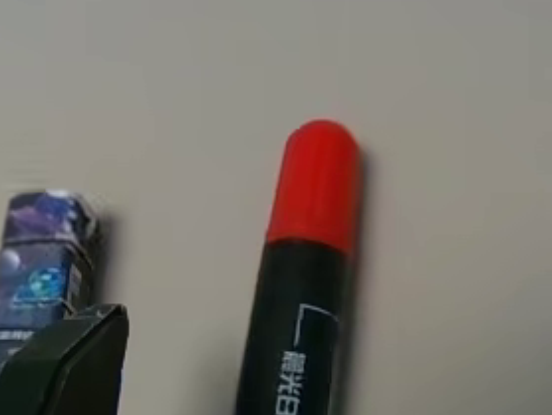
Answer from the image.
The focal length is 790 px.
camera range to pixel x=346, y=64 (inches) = 7.2
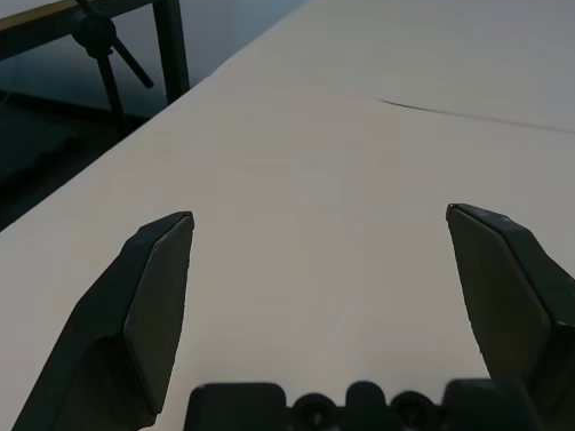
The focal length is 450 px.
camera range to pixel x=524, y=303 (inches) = 3.3
